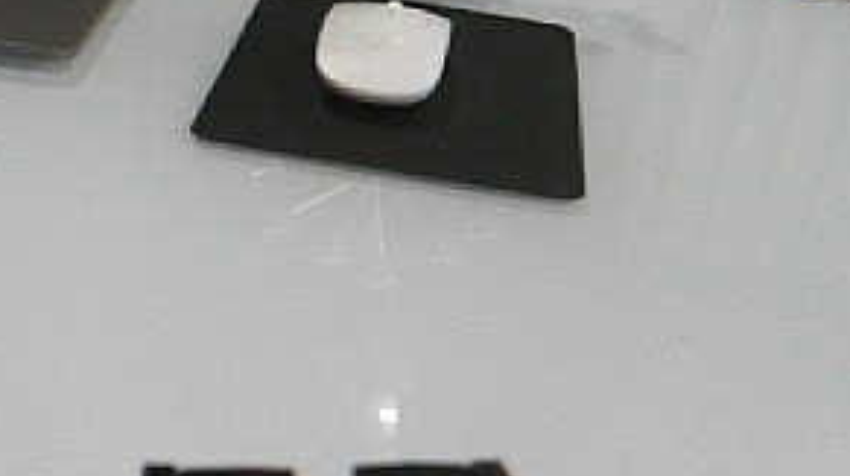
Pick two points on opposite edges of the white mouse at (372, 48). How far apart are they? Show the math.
Real size: about 5.8 cm
Opposite edges: (319, 35), (443, 67)
Size in pixels = sqrt((443 - 319)^2 + (67 - 35)^2) = 128 px
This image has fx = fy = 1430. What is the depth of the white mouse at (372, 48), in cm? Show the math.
Distance from the camera = focal length * real size / size in pixels = 1430 * 5.8 / 128 = 64.8 cm
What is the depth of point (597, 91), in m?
0.69
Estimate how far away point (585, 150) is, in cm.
62.8
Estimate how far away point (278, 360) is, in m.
0.46
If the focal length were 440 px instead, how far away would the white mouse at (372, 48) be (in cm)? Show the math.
Distance from the camera = focal length * real size / size in pixels = 440 * 5.8 / 128 = 19.9 cm
